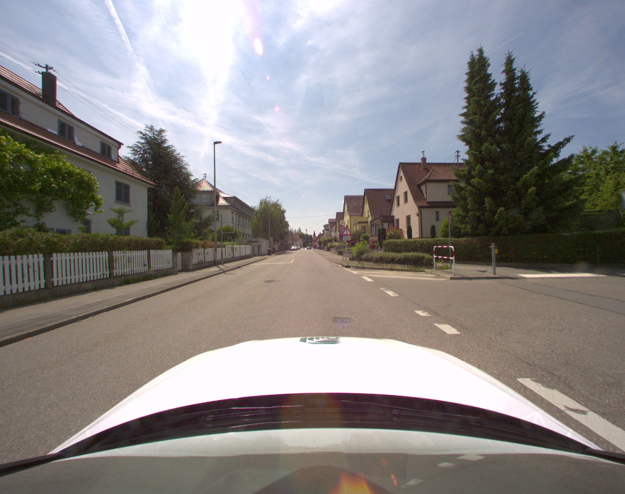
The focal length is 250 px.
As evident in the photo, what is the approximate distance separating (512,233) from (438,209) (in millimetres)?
12518

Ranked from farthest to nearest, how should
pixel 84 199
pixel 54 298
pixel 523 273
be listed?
pixel 84 199 → pixel 523 273 → pixel 54 298

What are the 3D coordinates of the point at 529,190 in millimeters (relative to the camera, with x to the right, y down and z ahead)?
(10491, -2717, 11673)

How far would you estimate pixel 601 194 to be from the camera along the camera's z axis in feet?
47.0

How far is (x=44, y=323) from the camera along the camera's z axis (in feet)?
17.2

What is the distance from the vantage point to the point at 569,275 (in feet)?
31.6

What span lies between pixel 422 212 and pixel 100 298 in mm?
25239

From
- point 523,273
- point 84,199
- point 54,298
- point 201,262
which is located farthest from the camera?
point 201,262

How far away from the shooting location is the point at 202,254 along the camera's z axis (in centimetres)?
1791

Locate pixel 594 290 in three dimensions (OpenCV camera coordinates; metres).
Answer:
(8.11, 1.21, 6.95)

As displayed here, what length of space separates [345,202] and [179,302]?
192 feet

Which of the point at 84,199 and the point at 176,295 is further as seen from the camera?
the point at 84,199

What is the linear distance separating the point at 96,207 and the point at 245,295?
11949mm

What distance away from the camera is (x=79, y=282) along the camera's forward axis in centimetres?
860

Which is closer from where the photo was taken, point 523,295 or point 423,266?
point 523,295

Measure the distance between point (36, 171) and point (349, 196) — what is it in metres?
56.0

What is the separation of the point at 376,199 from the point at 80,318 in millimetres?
43162

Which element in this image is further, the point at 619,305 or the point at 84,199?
the point at 84,199

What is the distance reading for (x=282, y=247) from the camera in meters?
74.4

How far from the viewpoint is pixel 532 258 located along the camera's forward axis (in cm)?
1224

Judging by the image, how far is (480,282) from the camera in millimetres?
8900

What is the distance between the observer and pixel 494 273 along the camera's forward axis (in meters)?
10.1

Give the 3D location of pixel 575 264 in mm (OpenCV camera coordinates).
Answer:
(12274, 803, 11300)
